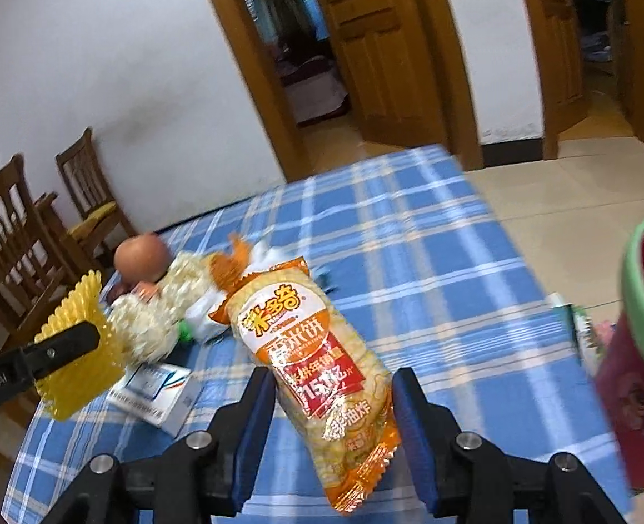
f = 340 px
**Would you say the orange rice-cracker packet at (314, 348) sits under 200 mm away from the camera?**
yep

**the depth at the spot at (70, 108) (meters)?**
around 1.437 m

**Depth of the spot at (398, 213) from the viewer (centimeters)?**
around 33.5 cm

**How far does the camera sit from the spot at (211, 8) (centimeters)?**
around 116.7 cm

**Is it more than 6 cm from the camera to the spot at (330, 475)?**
yep

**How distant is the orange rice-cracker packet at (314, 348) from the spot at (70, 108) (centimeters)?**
around 218.6 cm

